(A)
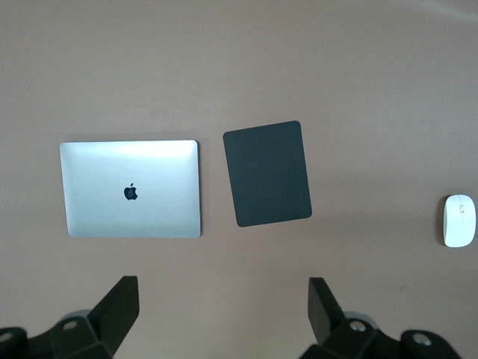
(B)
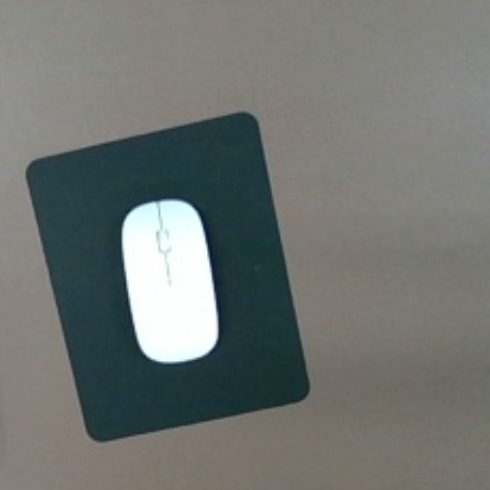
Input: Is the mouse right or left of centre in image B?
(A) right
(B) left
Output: B
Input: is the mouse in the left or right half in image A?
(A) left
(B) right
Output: B
